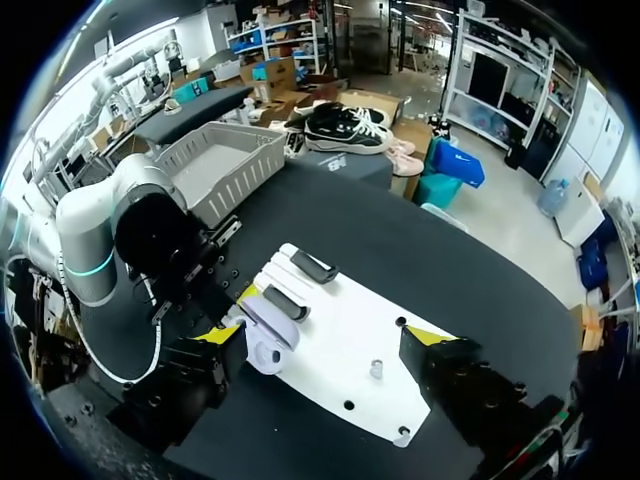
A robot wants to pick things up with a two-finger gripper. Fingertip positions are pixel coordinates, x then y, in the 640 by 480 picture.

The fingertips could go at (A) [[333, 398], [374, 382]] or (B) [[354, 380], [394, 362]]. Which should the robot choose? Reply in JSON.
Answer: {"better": "B", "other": "finger_hits_object"}

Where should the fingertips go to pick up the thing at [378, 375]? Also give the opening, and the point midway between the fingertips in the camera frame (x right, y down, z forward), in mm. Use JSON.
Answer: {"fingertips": [[358, 368], [387, 371]], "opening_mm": 35, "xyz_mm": [57, 138, 212]}

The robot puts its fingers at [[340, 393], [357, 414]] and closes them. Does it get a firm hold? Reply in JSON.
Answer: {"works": true}

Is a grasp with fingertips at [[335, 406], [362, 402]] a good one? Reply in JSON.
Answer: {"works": true}

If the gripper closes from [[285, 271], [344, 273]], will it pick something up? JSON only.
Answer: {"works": true}

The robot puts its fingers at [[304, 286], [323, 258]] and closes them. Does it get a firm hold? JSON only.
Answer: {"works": true}

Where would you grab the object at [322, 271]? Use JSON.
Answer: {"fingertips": [[305, 285], [323, 260]]}

